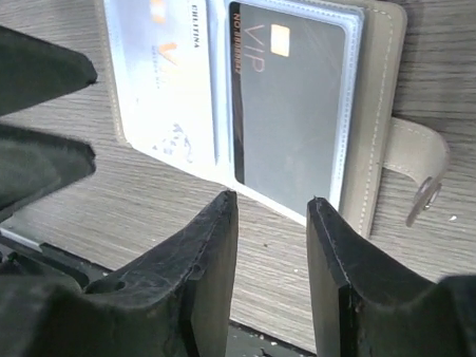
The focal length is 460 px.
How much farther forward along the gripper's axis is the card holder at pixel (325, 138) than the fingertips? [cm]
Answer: 3.5 cm
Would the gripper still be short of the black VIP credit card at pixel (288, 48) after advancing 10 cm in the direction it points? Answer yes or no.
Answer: no
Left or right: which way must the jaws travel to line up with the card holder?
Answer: right
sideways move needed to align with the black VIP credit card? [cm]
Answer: 0.6 cm right
